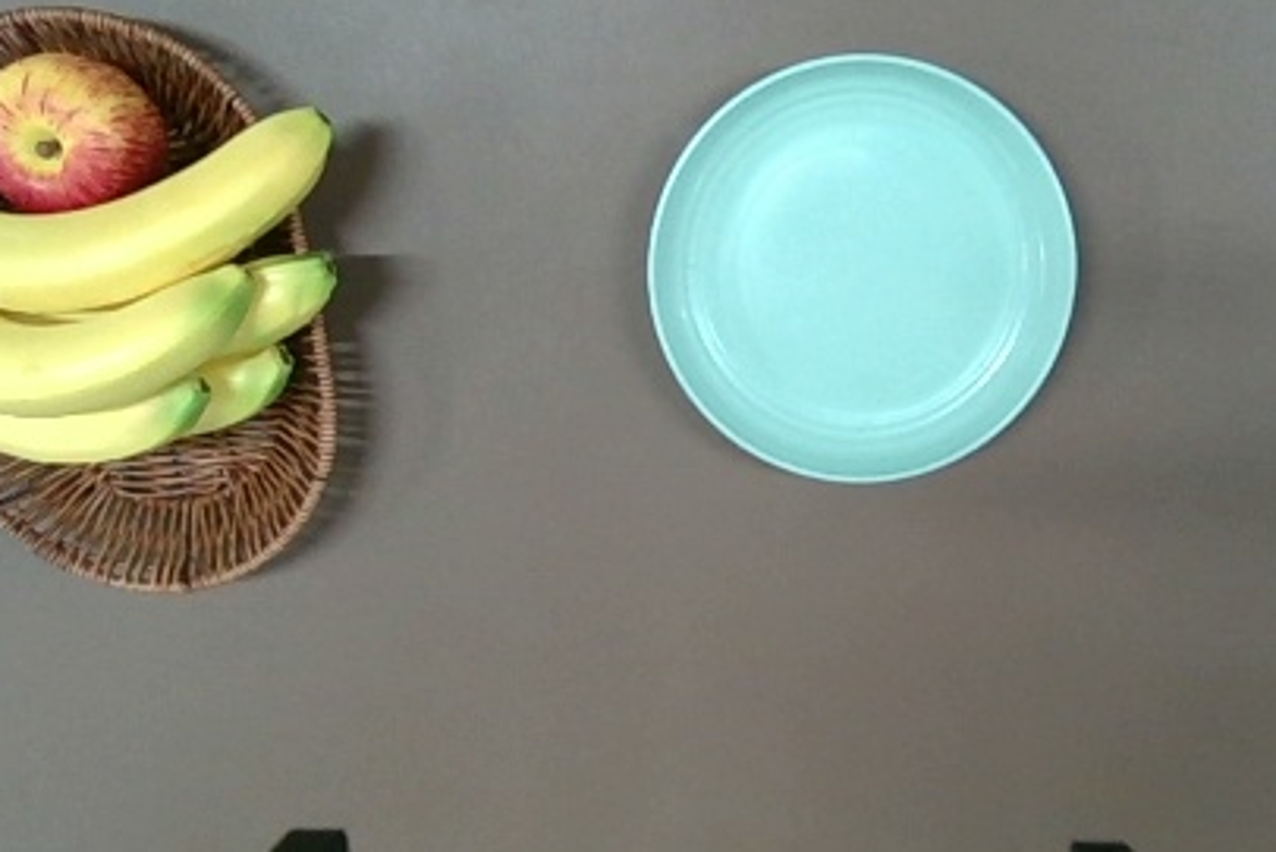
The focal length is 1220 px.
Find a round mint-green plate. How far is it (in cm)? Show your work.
Location: (862, 240)
Endpoints: (649, 267), (1073, 267)
Size in pixels = 1073 - 649 = 424 px
Actual size: about 19.6 cm
Distance from the camera = focal length * actual size / size in pixels = 1220 * 19.6 / 424 = 56.4 cm
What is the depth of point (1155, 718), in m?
0.65
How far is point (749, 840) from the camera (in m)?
0.68
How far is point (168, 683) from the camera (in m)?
0.66
